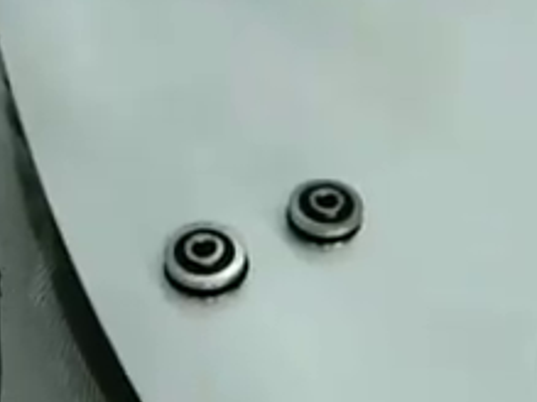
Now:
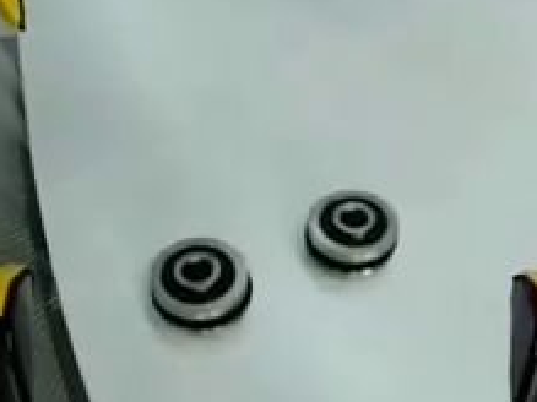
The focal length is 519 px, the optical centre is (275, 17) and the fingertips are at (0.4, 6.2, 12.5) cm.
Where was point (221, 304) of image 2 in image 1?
[224, 276]
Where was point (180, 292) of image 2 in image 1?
[190, 267]
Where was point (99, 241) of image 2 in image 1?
[109, 227]
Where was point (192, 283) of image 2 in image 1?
[200, 258]
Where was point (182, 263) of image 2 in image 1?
[191, 243]
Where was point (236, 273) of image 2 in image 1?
[235, 250]
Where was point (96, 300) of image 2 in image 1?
[113, 276]
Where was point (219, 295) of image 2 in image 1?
[222, 268]
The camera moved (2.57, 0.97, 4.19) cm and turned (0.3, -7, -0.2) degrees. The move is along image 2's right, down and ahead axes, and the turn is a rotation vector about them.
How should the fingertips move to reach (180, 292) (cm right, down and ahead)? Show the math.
In image 1: (190, 267)
Lens distortion: noticeable, but triangulation still works here
Corrected for the turn = (190, 267) rotated by (-0.3, 7, 0.2) degrees = (253, 267)
Parallax in x = 253 - 180 = 73 px
Pixels from centre = 253 - 275 = -22 px
Depth = (focal length * move right - pixels from centre * move ahead) / parallax = (519 * 2.57 - (-22) * 4.19) / 73 = (1333.83 - (-92.18)) / 73 = 1426.01 / 73 = 19.5 cm
Right of the camera: about -4.0 cm
Down from the camera: about 11.7 cm
Offset = (right, down, depth) - fingertips = (-4.0, 11.7, 19.5) - (0.4, 6.2, 12.5) = (-4.4, 5.5, 7.0) cm
Is that point where the fingertips would close? no
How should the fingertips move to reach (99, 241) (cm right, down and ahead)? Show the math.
In image 1: (109, 227)
Lens distortion: noticeable, but triangulation still works here
Corrected for the turn = (109, 227) rotated by (-0.3, 7, 0.2) degrees = (176, 223)
Parallax in x = 176 - 99 = 77 px
Pixels from centre = 176 - 275 = -99 px
Depth = (focal length * move right - pixels from centre * move ahead) / parallax = (519 * 2.57 - (-99) * 4.19) / 77 = (1333.83 - (-414.81)) / 77 = 1748.64 / 77 = 22.7 cm
Right of the camera: about -8.6 cm
Down from the camera: about 10.9 cm
Offset = (right, down, depth) - fingertips = (-8.6, 10.9, 22.7) - (0.4, 6.2, 12.5) = (-9.0, 4.7, 10.2) cm
Is that point where the fingertips would close? no
